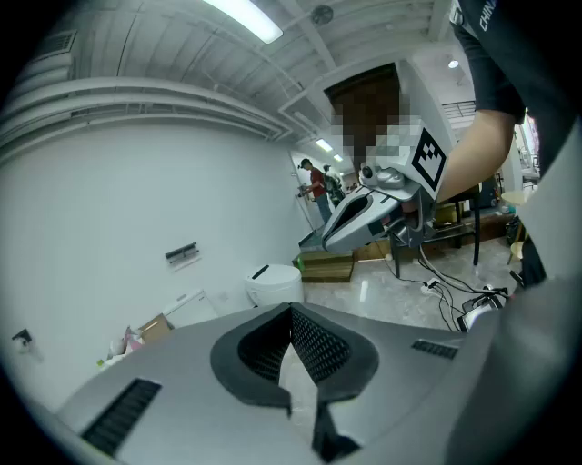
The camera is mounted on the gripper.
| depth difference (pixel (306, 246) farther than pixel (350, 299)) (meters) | 1.31 |
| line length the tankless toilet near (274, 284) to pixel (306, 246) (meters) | 1.47 |
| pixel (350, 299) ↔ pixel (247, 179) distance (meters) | 2.10 |
